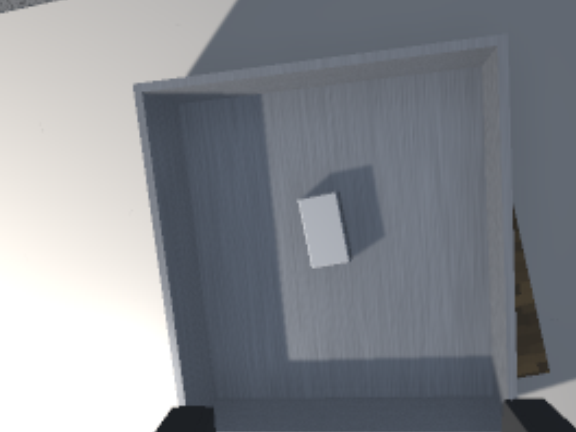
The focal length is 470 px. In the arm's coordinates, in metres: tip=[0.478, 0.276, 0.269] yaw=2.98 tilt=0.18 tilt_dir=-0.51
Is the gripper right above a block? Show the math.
Block: pixel (326, 230)
Going straight down, the gripper lands at: (387, 250)
Gap right in the picture ~ -0.052 m
Gap up in the picture ~ 0.021 m
Picture right, in the arm's axes = (cos(yaw), sin(yaw)) = (cos(2.98), sin(2.98)) = (-0.987, 0.161)
Picture up, in the arm's axes = (-sin(yaw), cos(yaw)) = (-0.161, -0.987)
Move = gap right * picture right + gap up * picture up = -0.052 * (-0.987, 0.161) + 0.021 * (-0.161, -0.987) = (0.048, -0.029) m
Goal = tip + move = (0.478, 0.276) + (0.048, -0.029) = (0.526, 0.247) m
Distance to move = sqrt(0.048**2 + (-0.029)**2) = 0.056 m
Lined up (within 0.02 m)? 0.056 >= 0.02, so no
